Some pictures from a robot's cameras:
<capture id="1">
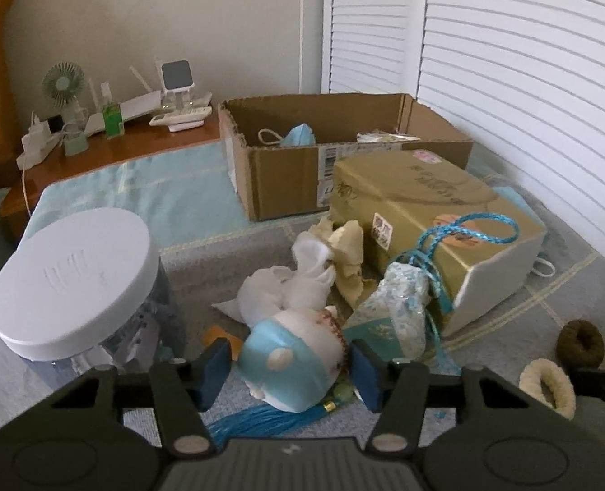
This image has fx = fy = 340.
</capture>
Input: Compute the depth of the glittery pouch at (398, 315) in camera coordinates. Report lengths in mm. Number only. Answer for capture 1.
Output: 168
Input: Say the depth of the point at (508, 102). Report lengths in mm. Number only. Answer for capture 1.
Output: 355
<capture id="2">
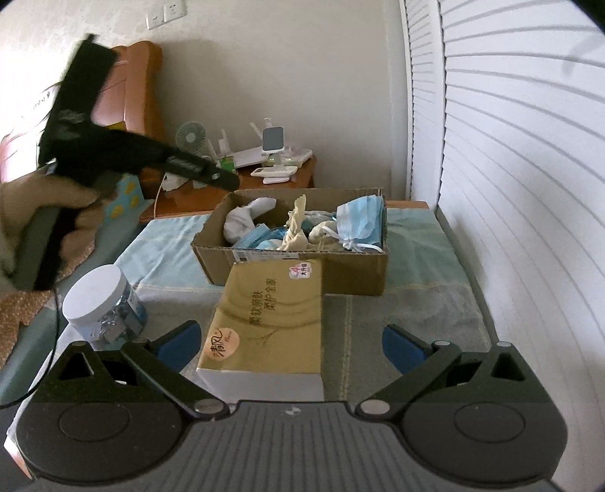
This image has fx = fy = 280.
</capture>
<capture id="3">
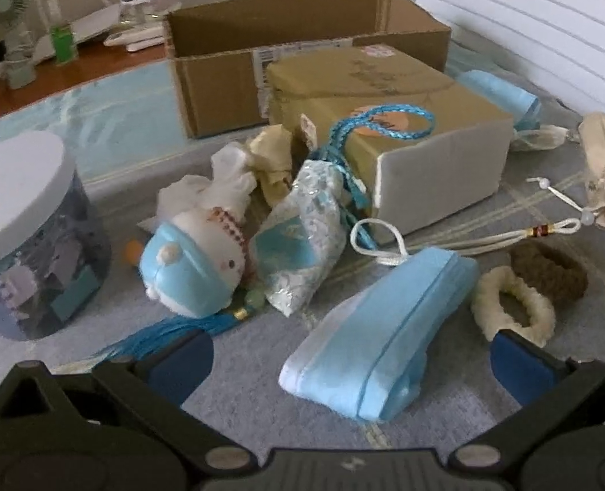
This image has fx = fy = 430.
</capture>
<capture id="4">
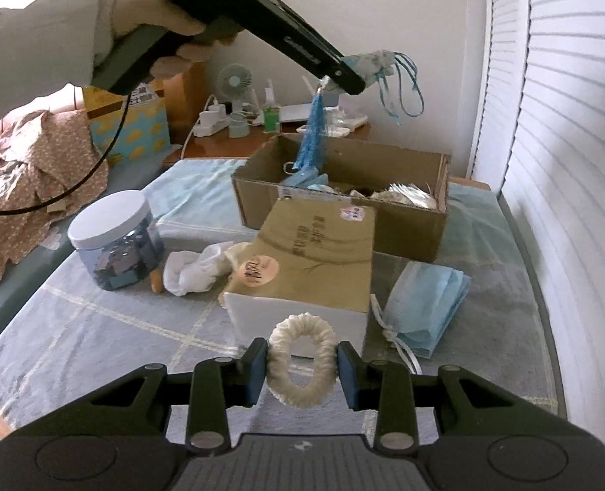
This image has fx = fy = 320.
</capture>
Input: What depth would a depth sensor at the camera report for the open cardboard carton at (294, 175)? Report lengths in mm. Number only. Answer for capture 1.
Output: 258
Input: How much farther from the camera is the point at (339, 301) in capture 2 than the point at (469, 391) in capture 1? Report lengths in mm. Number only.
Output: 234
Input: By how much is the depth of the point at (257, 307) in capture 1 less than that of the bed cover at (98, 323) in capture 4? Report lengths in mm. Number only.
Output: 92
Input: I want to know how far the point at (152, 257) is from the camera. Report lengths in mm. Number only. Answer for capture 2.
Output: 446
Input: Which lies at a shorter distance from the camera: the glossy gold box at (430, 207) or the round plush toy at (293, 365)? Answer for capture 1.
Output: round plush toy
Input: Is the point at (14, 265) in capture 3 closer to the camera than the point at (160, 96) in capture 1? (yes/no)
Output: yes
